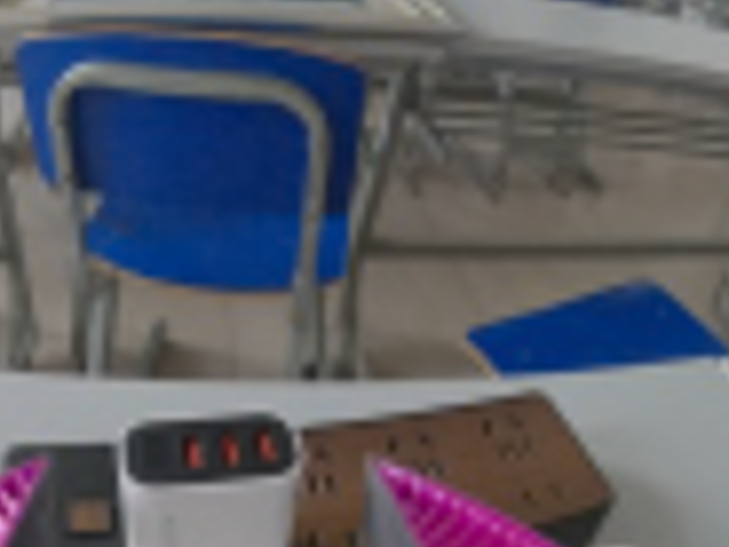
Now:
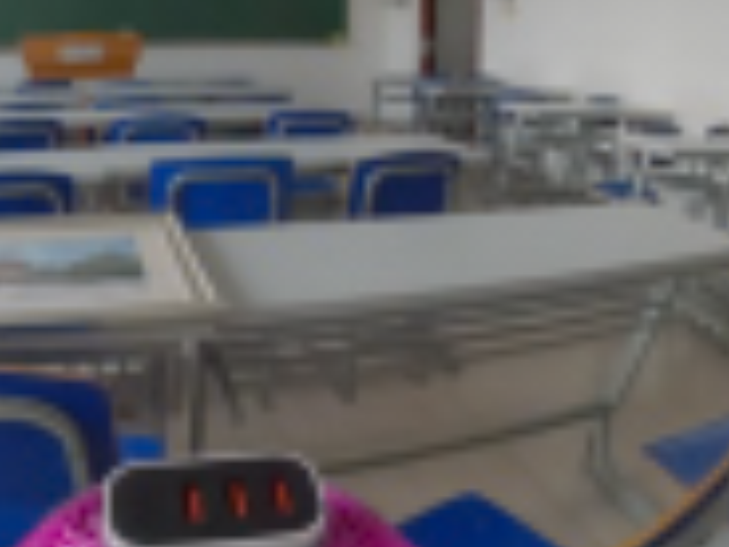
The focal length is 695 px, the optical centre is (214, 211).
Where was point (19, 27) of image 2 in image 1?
out of view
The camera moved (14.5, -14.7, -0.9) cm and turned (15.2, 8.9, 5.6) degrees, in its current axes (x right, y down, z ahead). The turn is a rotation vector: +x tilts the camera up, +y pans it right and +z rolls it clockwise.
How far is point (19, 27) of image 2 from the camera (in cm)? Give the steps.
Match in image 1: out of view, so can't triangulate
Estimated depth ~ 645.8 cm
